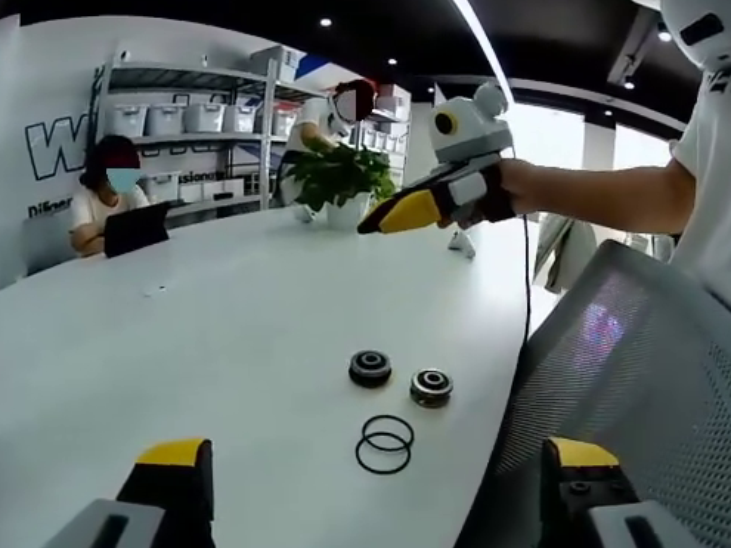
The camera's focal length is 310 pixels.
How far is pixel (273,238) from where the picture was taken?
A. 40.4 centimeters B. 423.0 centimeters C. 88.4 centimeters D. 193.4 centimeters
C
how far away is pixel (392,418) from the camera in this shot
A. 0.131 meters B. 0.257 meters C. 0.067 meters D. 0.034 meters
B
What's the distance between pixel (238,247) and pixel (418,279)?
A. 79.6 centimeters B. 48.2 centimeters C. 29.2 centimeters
B
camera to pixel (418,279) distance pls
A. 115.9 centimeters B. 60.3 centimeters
B
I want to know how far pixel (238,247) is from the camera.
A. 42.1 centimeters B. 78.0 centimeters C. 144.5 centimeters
B
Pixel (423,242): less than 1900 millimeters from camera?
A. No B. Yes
B
